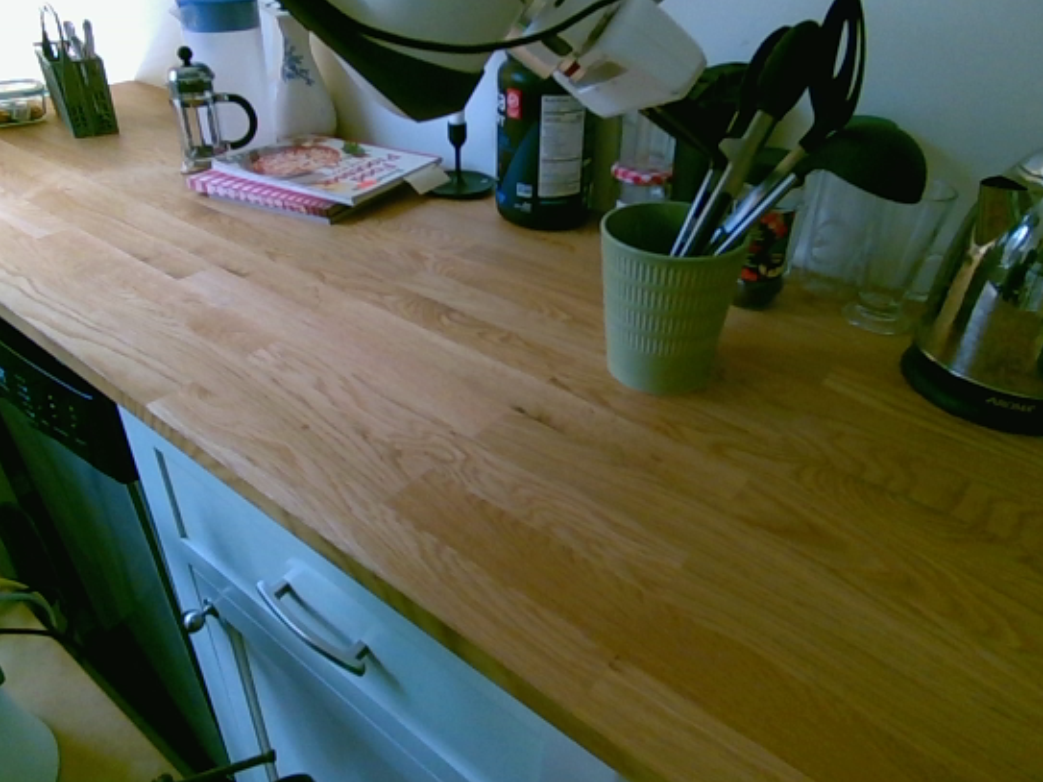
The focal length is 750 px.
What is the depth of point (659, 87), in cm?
53.8
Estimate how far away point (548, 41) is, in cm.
55.4
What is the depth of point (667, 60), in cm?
52.8
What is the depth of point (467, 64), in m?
0.501
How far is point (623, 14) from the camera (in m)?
0.525
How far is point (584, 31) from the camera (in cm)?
52.8
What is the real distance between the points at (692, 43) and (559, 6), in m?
0.099
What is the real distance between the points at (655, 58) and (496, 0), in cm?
12.2
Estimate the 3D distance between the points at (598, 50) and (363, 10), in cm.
17.0
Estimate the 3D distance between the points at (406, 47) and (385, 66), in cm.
1.8
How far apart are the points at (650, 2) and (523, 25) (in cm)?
9.9
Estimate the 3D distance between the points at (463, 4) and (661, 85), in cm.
15.3
